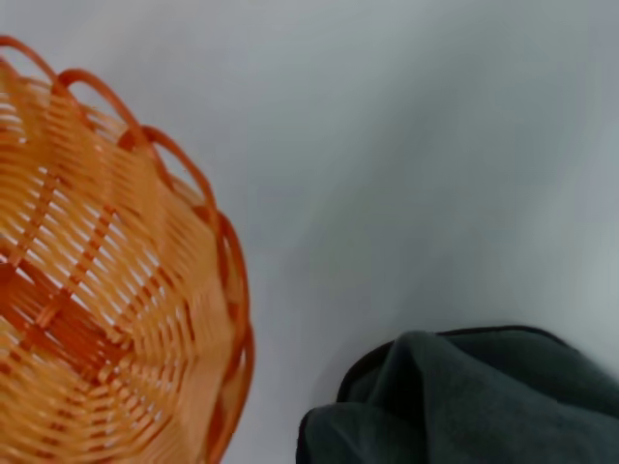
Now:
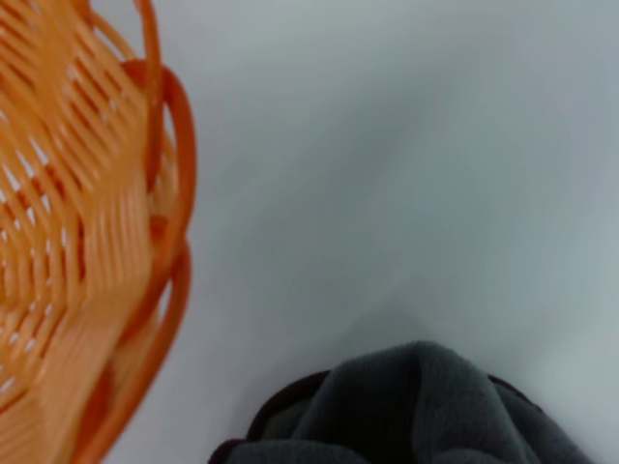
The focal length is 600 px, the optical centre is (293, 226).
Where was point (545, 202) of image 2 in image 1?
[566, 177]
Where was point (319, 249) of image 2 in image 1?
[372, 252]
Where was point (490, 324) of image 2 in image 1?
[532, 291]
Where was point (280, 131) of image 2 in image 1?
[323, 159]
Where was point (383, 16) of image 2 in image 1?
[394, 42]
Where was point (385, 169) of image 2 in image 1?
[418, 174]
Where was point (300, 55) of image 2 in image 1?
[329, 91]
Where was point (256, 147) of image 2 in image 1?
[305, 175]
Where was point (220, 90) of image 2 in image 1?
[267, 134]
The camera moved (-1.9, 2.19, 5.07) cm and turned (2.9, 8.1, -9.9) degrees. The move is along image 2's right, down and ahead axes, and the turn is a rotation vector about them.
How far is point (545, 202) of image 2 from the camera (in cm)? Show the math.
Match in image 1: (566, 177)
Lens distortion: small
With the camera's turn undone = (566, 177) rotated by (-2.9, -8.1, 9.9) degrees = (471, 247)
Disparity in x = 471 - 545 = -74 px
Pixels from centre = 471 - 293 = 178 px
Depth = (focal length * move right - pixels from centre * move ahead) / disparity = (600 * (-1.9) - 178 * 5.07) / (-74) = (-1140 - 902.46) / (-74) = -2042.46 / (-74) = 27.6 cm
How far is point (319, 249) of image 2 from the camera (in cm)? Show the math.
Match in image 1: (372, 252)
Lens distortion: small
With the camera's turn undone = (372, 252) rotated by (-2.9, -8.1, 9.9) degrees = (279, 288)
Disparity in x = 279 - 319 = -40 px
Pixels from centre = 279 - 293 = -14 px
Depth = (focal length * move right - pixels from centre * move ahead) / disparity = (600 * (-1.9) - (-14) * 5.07) / (-40) = (-1140 - (-70.98)) / (-40) = -1069.02 / (-40) = 26.7 cm
